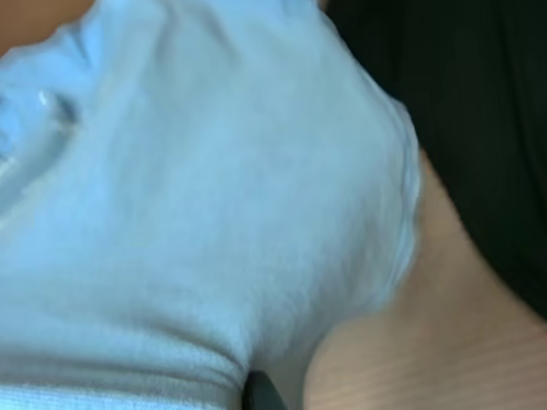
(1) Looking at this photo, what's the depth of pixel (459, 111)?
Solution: roughly 0.395 meters
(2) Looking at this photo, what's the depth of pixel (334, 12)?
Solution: roughly 0.427 meters
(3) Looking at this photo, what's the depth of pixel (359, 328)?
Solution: roughly 0.425 meters
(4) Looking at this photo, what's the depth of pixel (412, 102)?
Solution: roughly 0.400 meters
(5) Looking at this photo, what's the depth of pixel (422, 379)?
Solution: roughly 0.409 meters
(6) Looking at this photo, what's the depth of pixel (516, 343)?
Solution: roughly 0.392 meters
